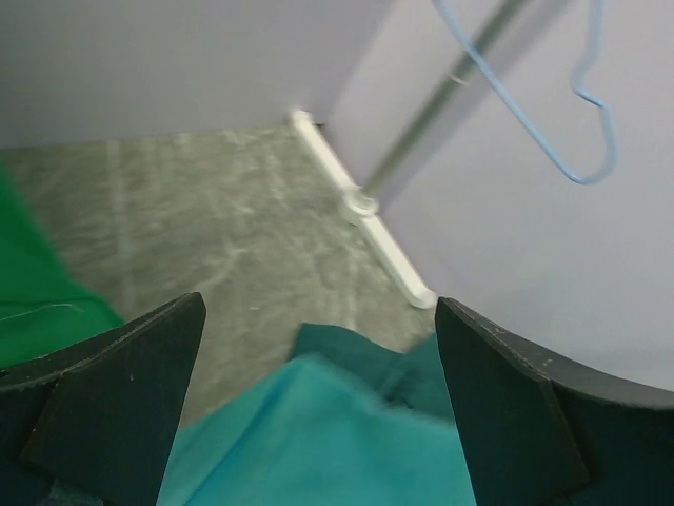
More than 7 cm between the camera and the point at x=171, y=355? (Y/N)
Y
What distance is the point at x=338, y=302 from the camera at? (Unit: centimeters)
Its depth is about 54 cm.
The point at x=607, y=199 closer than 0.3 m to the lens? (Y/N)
N
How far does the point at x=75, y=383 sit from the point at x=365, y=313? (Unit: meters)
Approximately 0.49 m.
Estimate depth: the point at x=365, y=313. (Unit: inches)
Close to 22 in.
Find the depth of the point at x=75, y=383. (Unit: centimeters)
The camera is 8 cm from the point at x=75, y=383.
